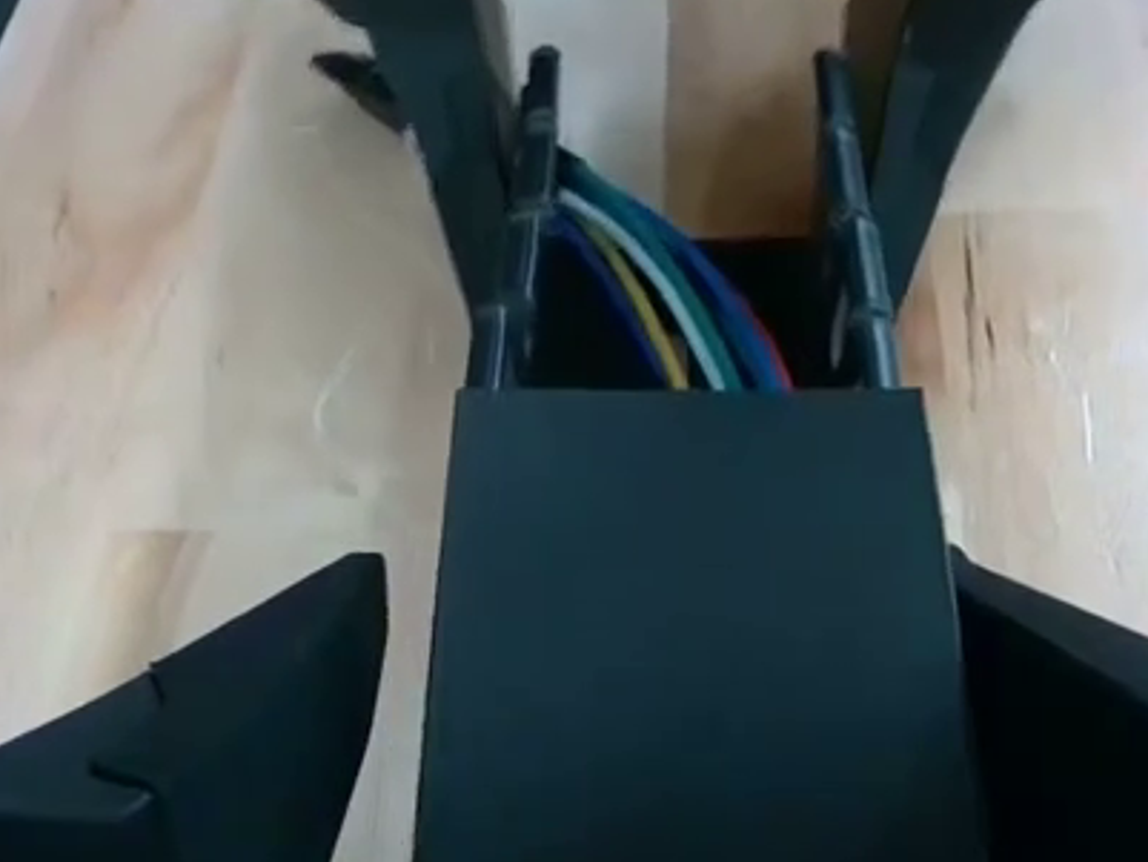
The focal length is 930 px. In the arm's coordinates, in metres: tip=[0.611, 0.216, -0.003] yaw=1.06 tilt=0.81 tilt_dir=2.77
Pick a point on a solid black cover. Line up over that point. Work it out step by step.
Solid black cover: at (688, 677)
Going straight down, the gripper lands at: (678, 603)
Error right in the image: about 0.002 m
Error up in the image: about -0.014 m
Image right, in the arm's axes = (cos(yaw), sin(yaw)) = (cos(1.06), sin(1.06)) = (0.489, 0.872)
Image up, in the arm's axes = (-sin(yaw), cos(yaw)) = (-0.872, 0.489)
Move = error right * image right + error up * image up = 0.002 * (0.489, 0.872) + (-0.014) * (-0.872, 0.489) = (0.013, -0.005) m
Goal = tip + move = (0.611, 0.216) + (0.013, -0.005) = (0.624, 0.211) m
Length of the move = sqrt(0.013^2 + (-0.005)^2) = 0.014 m
Lined up to begin with (within 0.02 m)? 0.014 < 0.02, so yes
